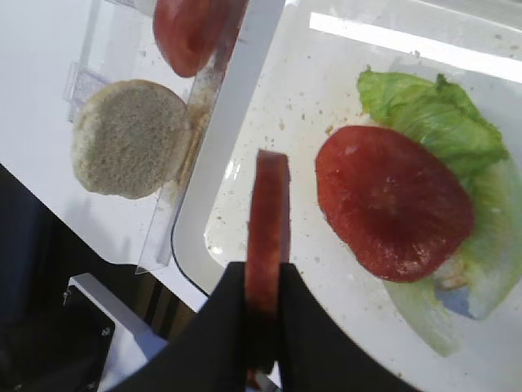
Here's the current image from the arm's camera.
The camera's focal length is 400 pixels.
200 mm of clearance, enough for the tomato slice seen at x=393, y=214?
Yes
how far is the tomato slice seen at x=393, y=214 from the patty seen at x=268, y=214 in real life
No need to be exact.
104 mm
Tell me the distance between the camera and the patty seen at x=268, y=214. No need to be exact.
100 mm
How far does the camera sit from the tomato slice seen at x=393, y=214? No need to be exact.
186 mm
